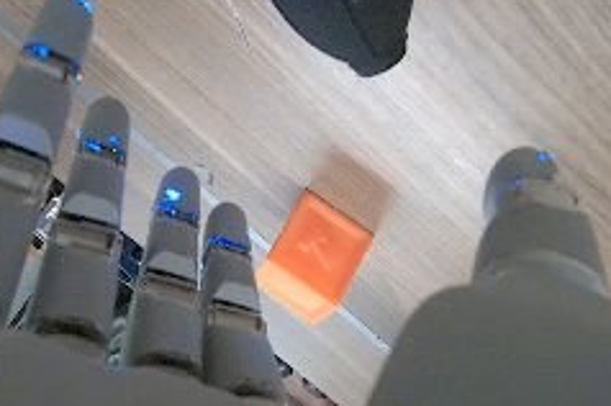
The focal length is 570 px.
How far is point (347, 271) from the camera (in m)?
0.375
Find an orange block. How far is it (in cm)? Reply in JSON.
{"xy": [309, 268], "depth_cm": 37.3}
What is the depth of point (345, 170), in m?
0.345
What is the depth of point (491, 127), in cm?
25.5
